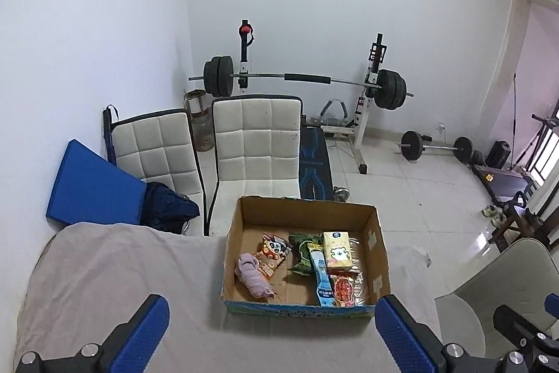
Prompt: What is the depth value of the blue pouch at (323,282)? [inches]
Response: 20.1

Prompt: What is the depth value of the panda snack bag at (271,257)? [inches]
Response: 22.3

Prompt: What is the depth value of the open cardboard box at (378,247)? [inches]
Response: 20.7

